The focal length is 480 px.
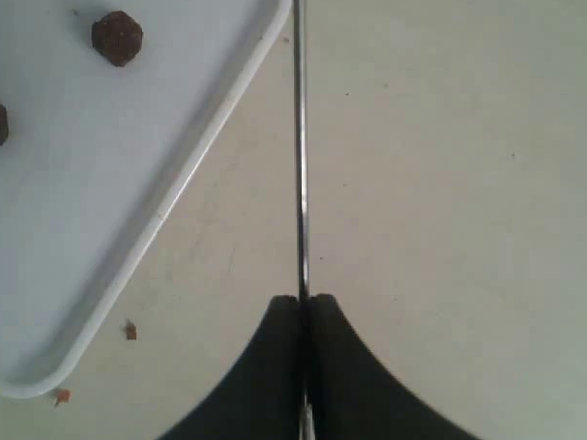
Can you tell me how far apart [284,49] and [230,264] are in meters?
0.115

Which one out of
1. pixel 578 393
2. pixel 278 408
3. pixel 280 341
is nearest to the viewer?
pixel 278 408

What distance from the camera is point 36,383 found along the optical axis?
24.5 centimetres

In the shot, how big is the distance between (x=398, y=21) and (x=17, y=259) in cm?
23.2

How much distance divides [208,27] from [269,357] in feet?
0.677

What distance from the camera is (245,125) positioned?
0.809ft

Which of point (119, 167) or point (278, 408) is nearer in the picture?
point (278, 408)

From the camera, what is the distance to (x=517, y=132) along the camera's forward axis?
0.796 feet

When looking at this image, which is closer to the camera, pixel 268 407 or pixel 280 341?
pixel 268 407

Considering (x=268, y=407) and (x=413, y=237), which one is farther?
(x=413, y=237)

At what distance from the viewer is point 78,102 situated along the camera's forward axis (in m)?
0.249

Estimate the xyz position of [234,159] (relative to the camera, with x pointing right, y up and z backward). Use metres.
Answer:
(-0.031, 0.032, -0.247)

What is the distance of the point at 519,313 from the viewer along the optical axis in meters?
0.241

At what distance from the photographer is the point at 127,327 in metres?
0.248

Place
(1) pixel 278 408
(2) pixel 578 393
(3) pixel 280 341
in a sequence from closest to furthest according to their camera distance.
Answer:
(1) pixel 278 408
(3) pixel 280 341
(2) pixel 578 393

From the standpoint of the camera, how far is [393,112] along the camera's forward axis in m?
0.244

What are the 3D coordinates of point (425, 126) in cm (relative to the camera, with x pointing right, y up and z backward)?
(6.8, 4.8, -24.4)

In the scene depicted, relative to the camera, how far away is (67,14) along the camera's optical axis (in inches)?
9.83

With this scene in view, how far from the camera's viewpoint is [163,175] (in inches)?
9.68

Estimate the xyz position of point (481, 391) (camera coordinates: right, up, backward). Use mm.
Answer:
(93, -84, -241)

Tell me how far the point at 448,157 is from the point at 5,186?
229 mm

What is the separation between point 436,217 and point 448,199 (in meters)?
0.011

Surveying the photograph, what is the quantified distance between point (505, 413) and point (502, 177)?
116 mm
